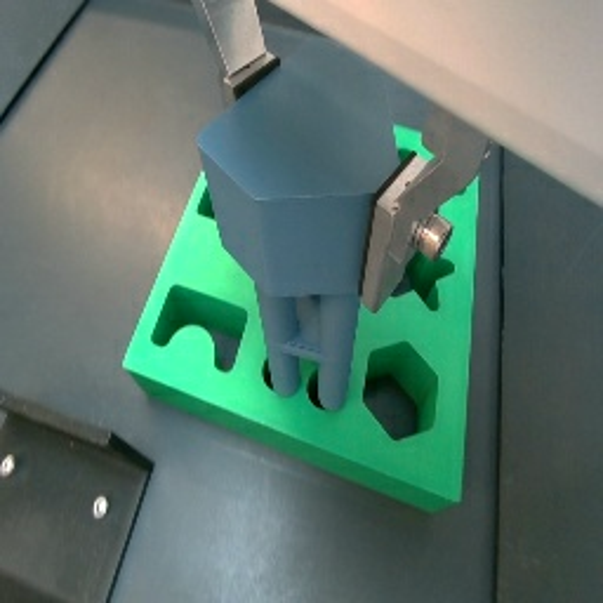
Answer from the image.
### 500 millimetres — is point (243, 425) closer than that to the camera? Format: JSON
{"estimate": true}

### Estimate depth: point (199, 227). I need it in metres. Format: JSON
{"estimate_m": 0.294}

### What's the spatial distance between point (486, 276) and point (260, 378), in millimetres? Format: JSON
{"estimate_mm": 225}

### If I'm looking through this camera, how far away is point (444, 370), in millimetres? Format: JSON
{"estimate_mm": 252}

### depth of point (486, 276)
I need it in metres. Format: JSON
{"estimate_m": 0.337}

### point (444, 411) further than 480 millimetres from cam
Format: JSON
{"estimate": false}

